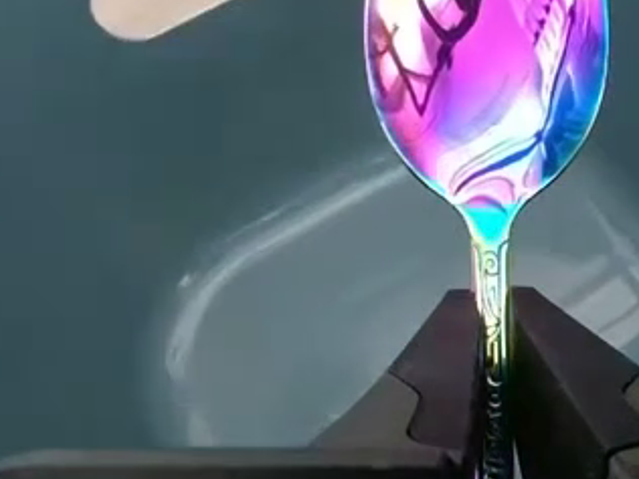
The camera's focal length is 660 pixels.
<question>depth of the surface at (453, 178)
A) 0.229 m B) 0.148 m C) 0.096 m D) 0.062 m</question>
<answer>C) 0.096 m</answer>
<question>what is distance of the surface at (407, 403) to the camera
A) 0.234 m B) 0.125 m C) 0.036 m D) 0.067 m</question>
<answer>D) 0.067 m</answer>
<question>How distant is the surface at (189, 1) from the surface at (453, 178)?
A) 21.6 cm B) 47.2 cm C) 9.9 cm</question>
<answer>C) 9.9 cm</answer>
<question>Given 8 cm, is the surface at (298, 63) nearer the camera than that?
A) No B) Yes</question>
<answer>A) No</answer>
